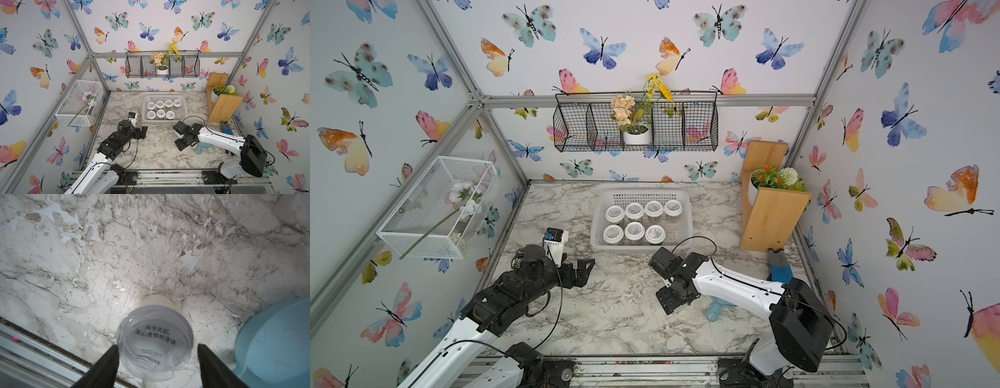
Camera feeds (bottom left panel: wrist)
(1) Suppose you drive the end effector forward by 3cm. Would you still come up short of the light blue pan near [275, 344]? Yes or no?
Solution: yes
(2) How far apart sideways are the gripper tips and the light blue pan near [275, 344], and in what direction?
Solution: right 7.0in
